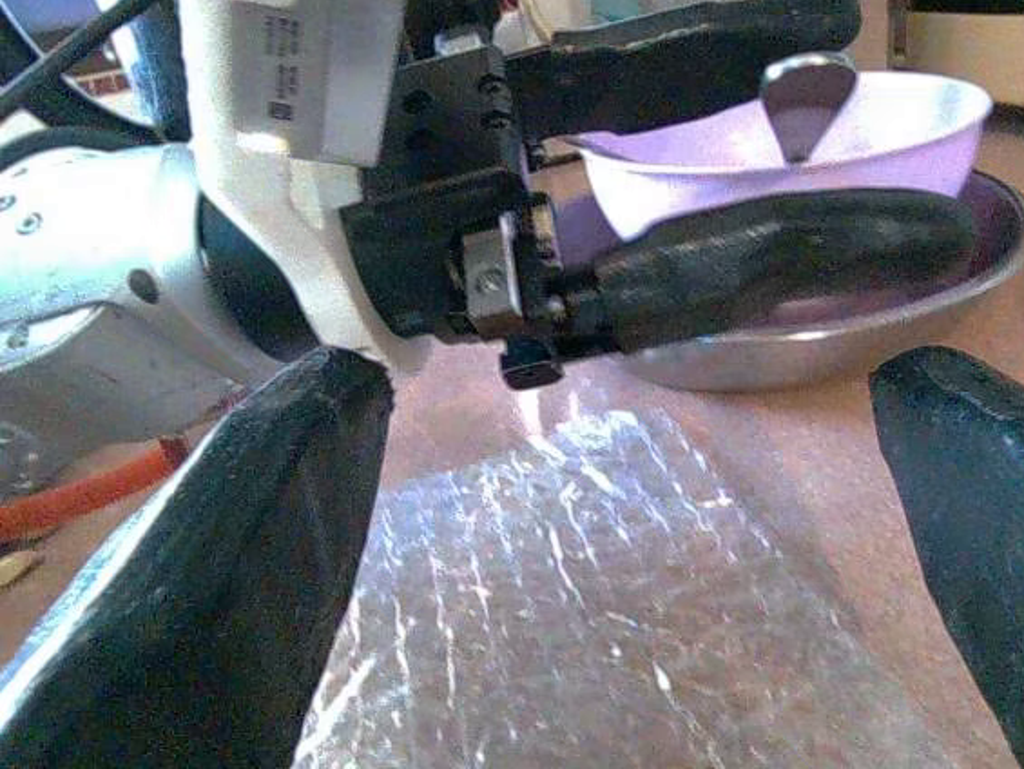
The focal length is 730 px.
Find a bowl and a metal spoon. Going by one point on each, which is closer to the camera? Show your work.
Bowl: pixel (908, 153), depth ≈ 20.8 cm
Metal spoon: pixel (807, 89), depth ≈ 17.5 cm
Depths: 17.5 < 20.8
Closer: metal spoon
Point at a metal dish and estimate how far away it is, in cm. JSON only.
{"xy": [816, 341], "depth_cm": 19.6}
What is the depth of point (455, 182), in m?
0.126
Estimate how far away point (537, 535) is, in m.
0.187
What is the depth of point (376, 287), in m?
0.134
